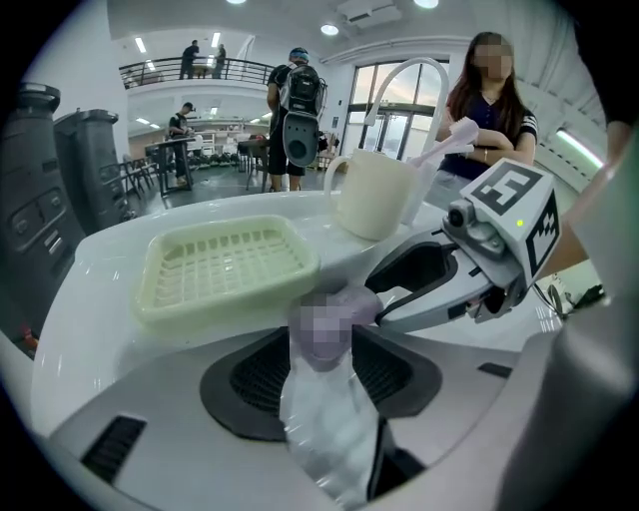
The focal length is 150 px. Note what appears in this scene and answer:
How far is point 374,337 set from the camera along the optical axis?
7.6 centimetres

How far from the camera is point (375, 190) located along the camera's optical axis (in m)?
0.14

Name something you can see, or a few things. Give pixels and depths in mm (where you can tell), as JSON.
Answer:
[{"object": "soap", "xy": [329, 319]}, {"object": "dish", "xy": [225, 264], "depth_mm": 99}, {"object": "toothbrush", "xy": [443, 145]}]

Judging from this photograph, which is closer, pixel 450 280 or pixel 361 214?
pixel 450 280

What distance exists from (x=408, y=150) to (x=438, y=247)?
5.37 metres

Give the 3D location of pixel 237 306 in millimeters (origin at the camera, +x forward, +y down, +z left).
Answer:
(78, 31, 49)

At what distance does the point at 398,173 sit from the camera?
12.8 centimetres

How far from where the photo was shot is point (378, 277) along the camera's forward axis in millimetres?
162

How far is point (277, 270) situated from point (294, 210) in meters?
0.09

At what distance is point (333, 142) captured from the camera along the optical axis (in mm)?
4938

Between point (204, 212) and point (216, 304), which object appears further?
point (204, 212)

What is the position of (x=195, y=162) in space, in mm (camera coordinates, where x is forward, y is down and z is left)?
(3114, -2572, 3554)

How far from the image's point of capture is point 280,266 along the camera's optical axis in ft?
0.36

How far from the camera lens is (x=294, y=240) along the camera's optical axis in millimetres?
126

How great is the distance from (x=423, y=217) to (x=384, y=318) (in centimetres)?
32.7

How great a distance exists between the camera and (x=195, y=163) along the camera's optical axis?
10.229 feet

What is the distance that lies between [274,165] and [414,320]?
1.52 m

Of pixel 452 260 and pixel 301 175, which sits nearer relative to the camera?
pixel 452 260
